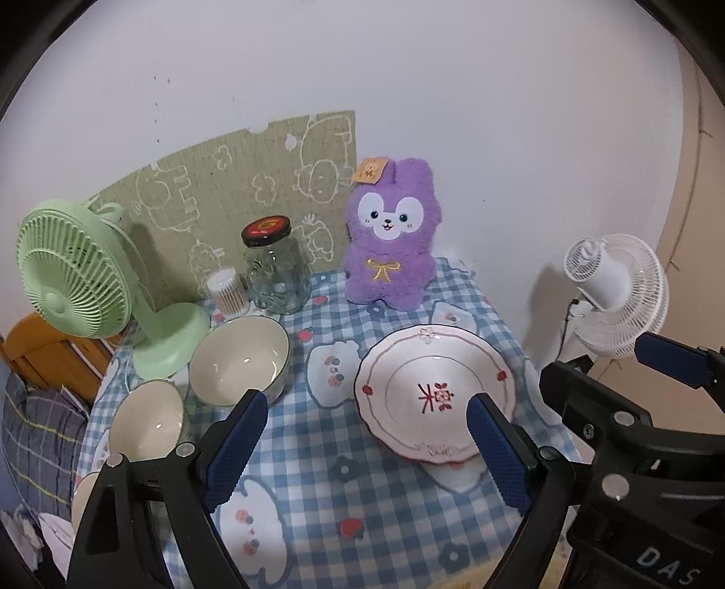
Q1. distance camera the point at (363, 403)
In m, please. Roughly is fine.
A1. I'd say 0.27 meters.

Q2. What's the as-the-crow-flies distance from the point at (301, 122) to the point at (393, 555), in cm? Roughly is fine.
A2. Approximately 52 centimeters.

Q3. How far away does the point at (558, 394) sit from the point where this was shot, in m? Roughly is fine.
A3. It's 0.08 meters away.

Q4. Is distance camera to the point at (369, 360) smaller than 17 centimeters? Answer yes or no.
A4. no

